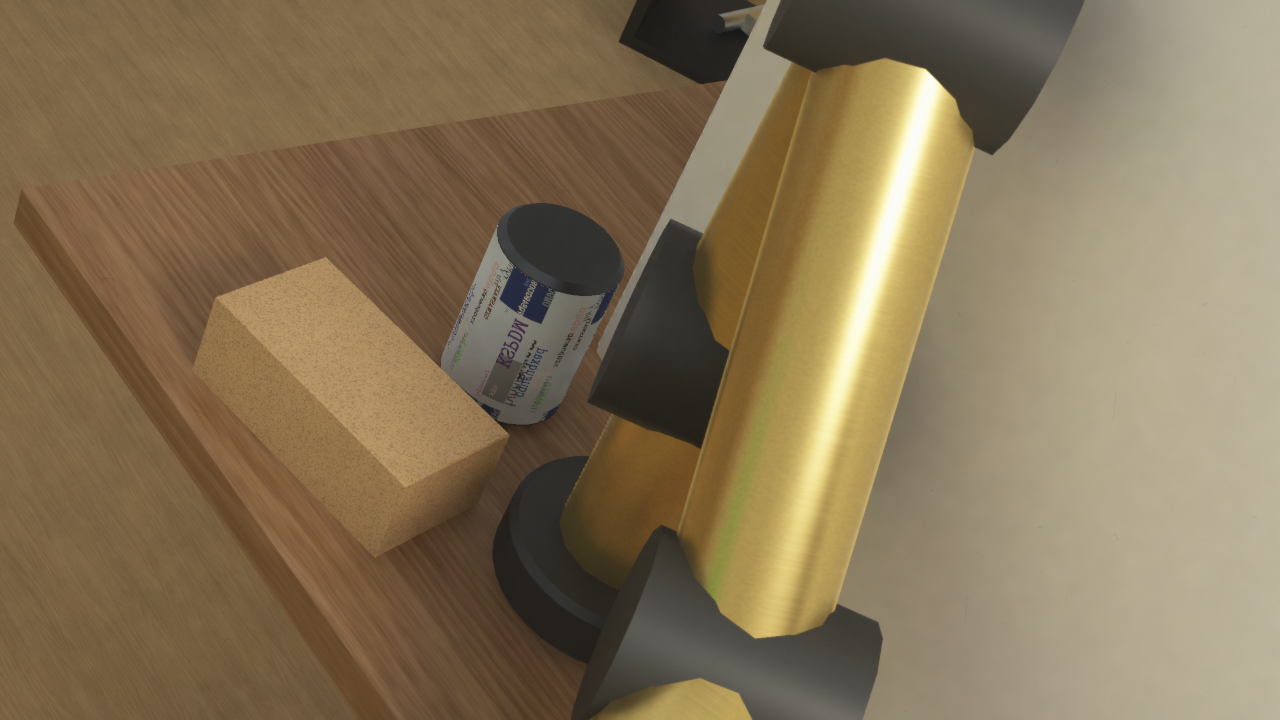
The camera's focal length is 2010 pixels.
As for the spot at pixel [203, 630] and the can at pixel [532, 311], the farther away is the spot at pixel [203, 630].
As for the box at pixel [349, 404] and the spot at pixel [717, 460], the farther away is the box at pixel [349, 404].
As for the spot at pixel [568, 345] and the spot at pixel [1029, 226], the farther away is the spot at pixel [568, 345].
As for the spot at pixel [411, 402] and the spot at pixel [659, 19], the farther away is the spot at pixel [659, 19].
Going straight from the box at pixel [349, 404] to the can at pixel [532, 311] covers 11.8 cm.
Along the camera's viewing axis, the spot at pixel [1017, 628] is 91.3 cm out.
